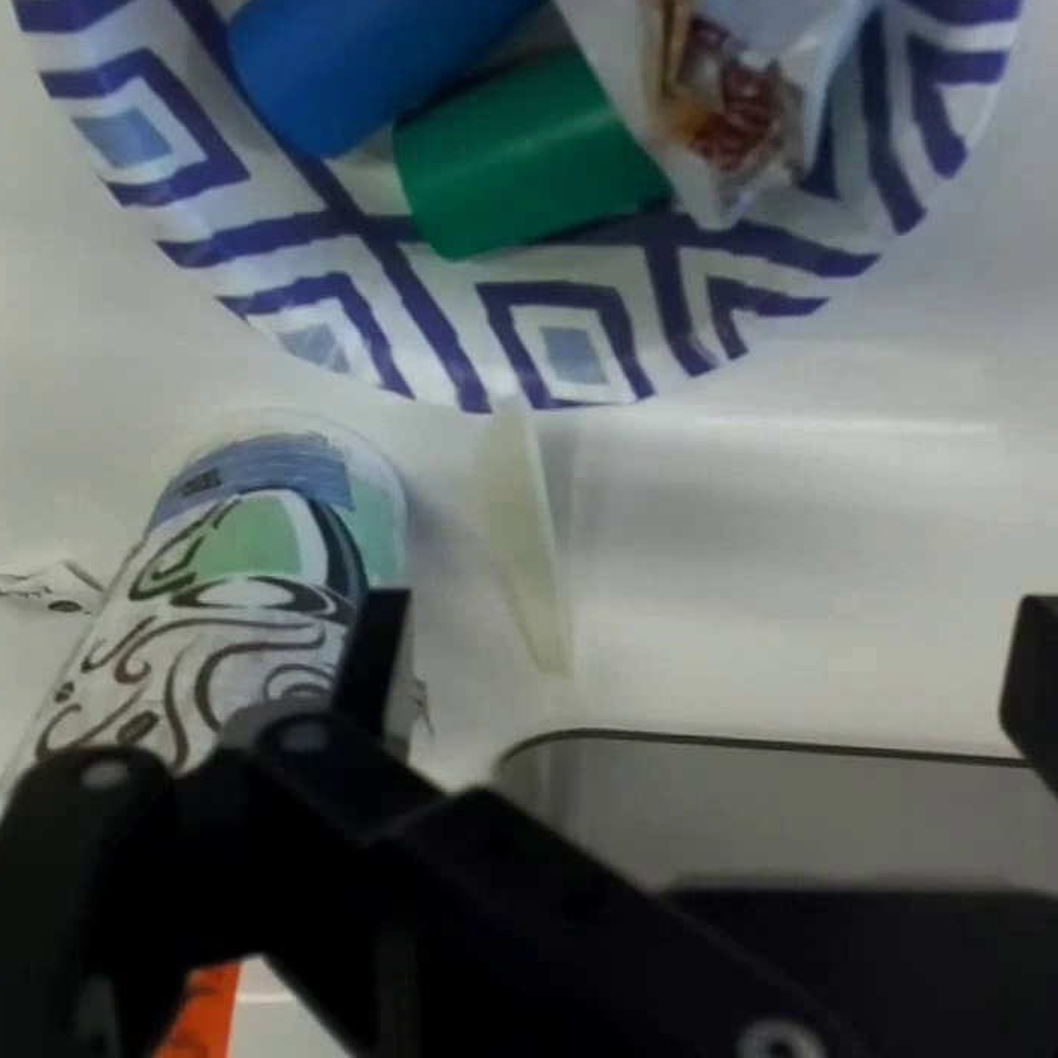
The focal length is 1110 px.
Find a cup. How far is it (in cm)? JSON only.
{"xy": [233, 575], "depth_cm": 22.6}
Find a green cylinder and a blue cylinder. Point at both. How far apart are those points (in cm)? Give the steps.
Green cylinder: at (528, 157), depth ≈ 19.2 cm
Blue cylinder: at (369, 46), depth ≈ 17.7 cm
Difference in the image plane ≈ 2.9 cm
Depth difference = 19.2 - 17.7 = 1.5 cm
Distance = √(difference in the image plane² + depth difference²) = √(2.9² + 1.5²) = 3.3 cm
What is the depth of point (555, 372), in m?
0.211
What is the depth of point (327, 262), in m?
0.208
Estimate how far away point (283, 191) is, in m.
0.206
